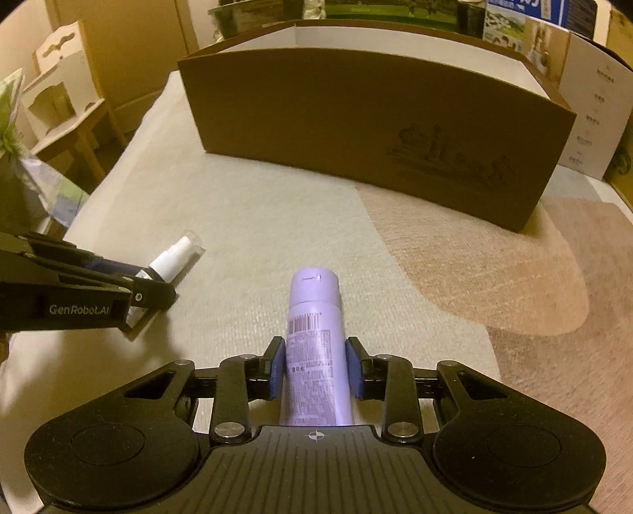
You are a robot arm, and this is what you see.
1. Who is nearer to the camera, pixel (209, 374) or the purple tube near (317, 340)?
pixel (209, 374)
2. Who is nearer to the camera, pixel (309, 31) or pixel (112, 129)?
pixel (309, 31)
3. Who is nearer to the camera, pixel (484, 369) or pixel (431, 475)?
pixel (431, 475)
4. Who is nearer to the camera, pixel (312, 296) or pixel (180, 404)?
pixel (180, 404)
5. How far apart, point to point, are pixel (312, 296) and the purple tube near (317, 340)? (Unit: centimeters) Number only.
2.3
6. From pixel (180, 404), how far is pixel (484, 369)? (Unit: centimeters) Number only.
16.1
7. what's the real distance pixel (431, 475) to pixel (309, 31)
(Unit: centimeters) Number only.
50.4
